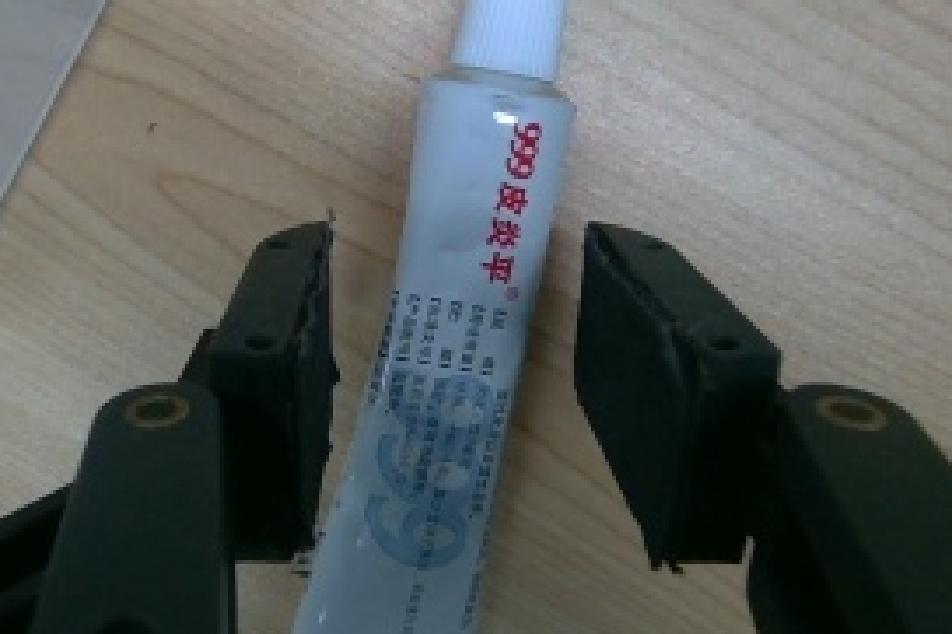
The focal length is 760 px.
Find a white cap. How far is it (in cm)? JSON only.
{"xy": [512, 29], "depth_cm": 10.7}
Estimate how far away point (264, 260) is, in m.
0.087
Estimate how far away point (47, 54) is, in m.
0.121
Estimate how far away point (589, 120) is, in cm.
12.0
